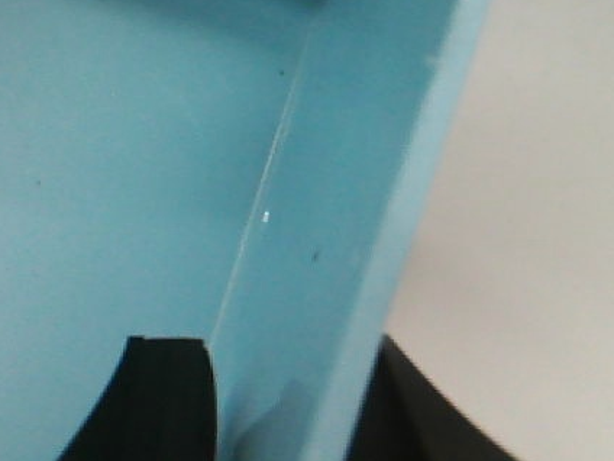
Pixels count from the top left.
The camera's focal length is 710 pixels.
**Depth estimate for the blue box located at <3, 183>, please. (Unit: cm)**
Roughly 17.4 centimetres.

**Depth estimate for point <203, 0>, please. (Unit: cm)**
Roughly 18.4 centimetres.

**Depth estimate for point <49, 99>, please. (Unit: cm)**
Roughly 17.6 centimetres.

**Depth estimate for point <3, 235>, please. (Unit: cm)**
Roughly 17.6 centimetres.

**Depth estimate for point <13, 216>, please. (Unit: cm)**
Roughly 17.6 centimetres.

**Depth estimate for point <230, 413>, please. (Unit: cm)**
Roughly 13.0 centimetres.

